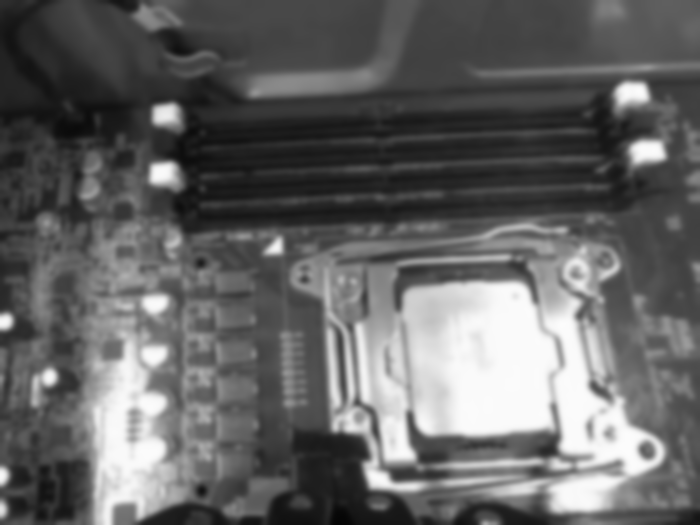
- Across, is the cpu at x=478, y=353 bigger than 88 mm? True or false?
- False
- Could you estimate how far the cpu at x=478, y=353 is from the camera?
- Approx. 181 mm
